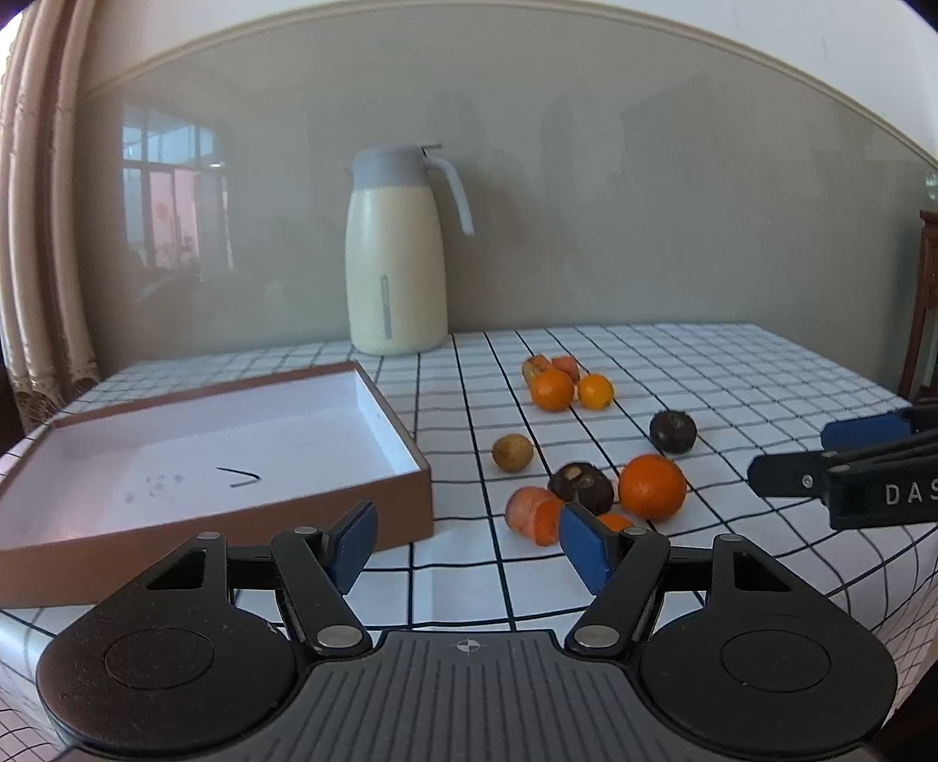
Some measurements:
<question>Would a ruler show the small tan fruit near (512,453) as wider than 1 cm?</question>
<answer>yep</answer>
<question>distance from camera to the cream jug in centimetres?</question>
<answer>approx. 51.2 cm</answer>
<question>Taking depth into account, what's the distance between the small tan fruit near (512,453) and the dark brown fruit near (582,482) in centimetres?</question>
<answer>approx. 6.3 cm</answer>
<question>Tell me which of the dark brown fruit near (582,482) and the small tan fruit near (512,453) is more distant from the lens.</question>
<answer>the small tan fruit</answer>
